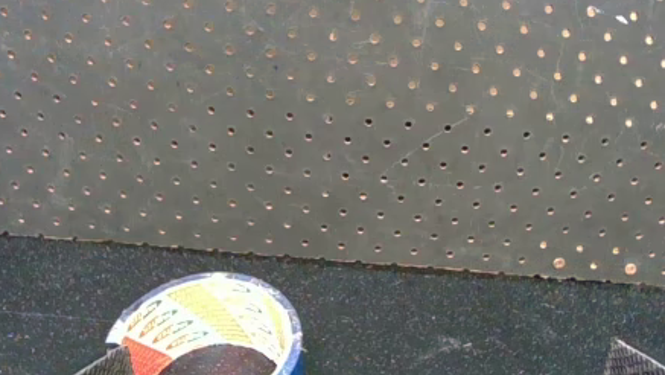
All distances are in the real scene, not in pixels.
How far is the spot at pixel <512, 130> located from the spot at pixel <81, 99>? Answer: 281 mm
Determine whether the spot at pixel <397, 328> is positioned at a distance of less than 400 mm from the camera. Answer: yes
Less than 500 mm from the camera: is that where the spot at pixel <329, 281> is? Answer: yes
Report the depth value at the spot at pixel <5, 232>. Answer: 380 mm
